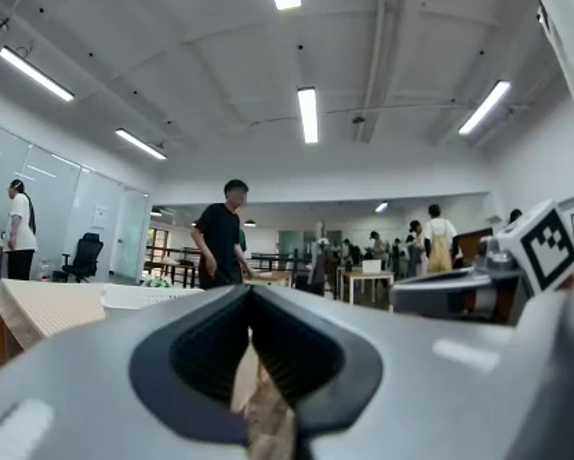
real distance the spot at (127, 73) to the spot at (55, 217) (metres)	2.74
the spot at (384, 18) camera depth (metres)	1.50
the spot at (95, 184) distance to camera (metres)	2.88
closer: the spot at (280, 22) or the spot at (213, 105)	spot at (280, 22)
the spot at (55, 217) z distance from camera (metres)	2.17
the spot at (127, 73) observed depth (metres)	2.02
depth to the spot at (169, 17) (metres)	1.35
